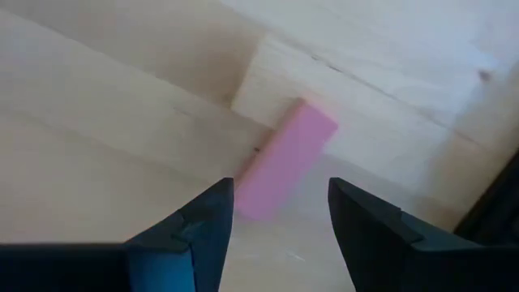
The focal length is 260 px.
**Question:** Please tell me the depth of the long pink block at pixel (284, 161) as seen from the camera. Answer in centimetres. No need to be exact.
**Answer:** roughly 17 cm

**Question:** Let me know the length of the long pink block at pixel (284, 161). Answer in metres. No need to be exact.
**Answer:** roughly 0.09 m

